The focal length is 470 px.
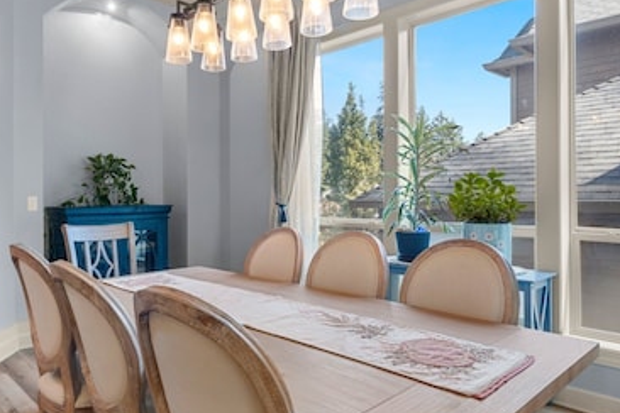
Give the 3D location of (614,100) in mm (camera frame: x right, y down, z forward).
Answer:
(1500, -529, 2648)

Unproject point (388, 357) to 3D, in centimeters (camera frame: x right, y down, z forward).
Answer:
(19, 39, 125)

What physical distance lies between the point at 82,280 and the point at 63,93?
3583 mm

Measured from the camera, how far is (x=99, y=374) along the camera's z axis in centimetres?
124

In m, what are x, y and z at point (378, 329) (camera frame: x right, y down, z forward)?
(0.20, 0.38, 1.51)

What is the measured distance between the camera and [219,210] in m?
4.41

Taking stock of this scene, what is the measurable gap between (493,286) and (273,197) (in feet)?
8.10

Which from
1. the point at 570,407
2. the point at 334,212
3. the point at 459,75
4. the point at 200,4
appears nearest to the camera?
the point at 200,4

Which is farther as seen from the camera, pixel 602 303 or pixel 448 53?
pixel 448 53

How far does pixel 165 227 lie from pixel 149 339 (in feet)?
11.7

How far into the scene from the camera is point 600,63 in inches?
106

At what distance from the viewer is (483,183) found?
2.68m

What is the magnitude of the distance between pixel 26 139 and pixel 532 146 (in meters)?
3.34

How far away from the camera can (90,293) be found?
1.12 m

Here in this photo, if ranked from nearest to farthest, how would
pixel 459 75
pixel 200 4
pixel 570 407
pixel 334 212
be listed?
pixel 200 4 < pixel 570 407 < pixel 459 75 < pixel 334 212

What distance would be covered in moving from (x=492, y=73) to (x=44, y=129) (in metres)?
3.54

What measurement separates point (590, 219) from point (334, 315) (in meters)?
1.74

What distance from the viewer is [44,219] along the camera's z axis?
376 cm

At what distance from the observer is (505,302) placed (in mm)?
1637

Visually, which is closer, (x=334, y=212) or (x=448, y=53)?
(x=448, y=53)

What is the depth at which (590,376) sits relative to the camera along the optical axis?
8.37 feet

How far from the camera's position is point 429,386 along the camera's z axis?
108cm

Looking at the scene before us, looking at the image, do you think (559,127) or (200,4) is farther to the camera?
(559,127)
